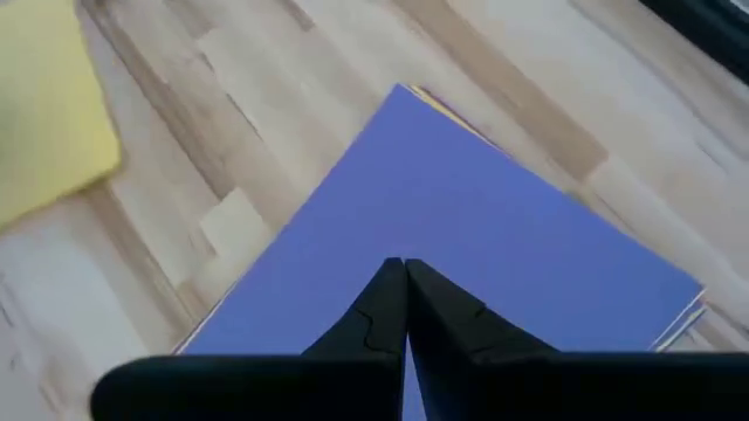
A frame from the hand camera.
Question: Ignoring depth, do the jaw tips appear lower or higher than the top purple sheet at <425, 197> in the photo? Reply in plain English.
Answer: In the photo, the jaw tips appear lower than the top purple sheet at <425, 197>.

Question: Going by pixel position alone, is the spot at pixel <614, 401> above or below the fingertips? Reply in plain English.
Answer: The spot at pixel <614, 401> appears below the fingertips in the image.

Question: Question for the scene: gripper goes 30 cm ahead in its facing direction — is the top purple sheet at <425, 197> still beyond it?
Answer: no

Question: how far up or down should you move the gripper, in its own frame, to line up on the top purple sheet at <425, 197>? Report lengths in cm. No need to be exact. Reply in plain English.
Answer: The gripper's vertical error to the top purple sheet at <425, 197>, expressed in its own frame, is 3 cm down.

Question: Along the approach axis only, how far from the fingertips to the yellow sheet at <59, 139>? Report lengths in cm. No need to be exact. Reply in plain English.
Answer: The approach-axis offset between the TCP and the yellow sheet at <59, 139> is 24 cm.

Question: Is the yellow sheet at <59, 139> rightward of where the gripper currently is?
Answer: no

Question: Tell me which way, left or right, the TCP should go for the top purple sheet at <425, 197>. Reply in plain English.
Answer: Relative to my fingers, the top purple sheet at <425, 197> is on my right.

